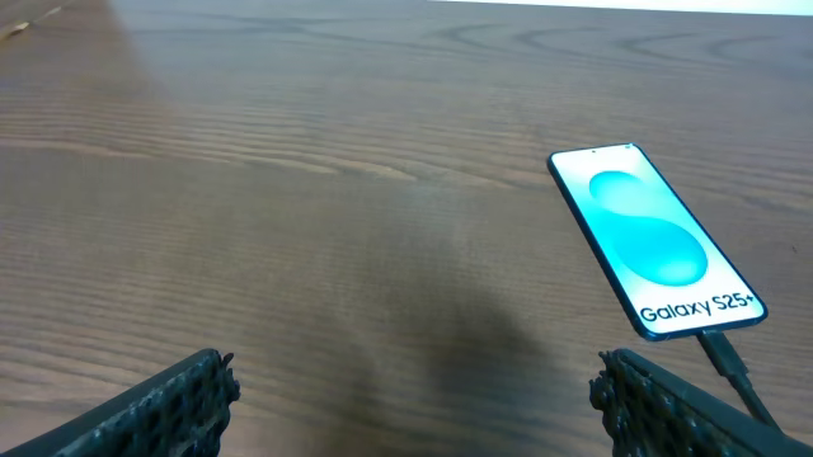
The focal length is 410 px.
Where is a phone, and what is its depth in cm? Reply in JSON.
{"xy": [684, 292], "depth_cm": 23.9}
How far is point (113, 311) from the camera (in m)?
0.24
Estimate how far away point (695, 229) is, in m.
0.27
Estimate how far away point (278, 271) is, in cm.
26.3
